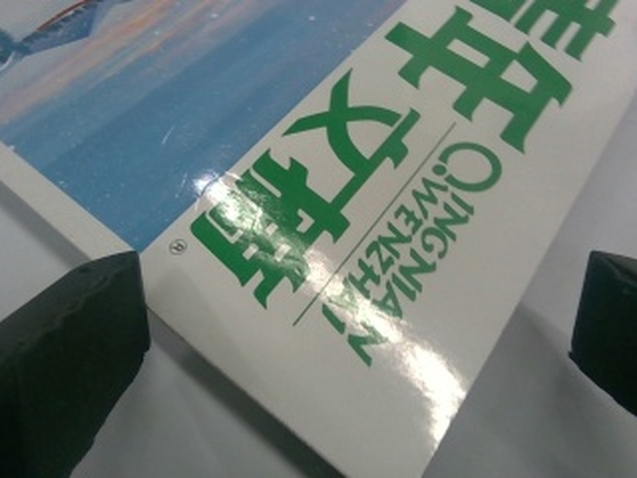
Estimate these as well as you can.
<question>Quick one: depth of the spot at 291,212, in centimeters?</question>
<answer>10.1</answer>
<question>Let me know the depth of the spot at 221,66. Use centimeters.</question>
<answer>14.2</answer>
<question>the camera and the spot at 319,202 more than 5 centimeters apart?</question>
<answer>yes</answer>
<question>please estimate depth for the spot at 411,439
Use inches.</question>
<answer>3.2</answer>
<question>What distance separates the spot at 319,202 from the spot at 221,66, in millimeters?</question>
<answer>69</answer>
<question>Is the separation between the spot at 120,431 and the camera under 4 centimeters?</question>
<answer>no</answer>
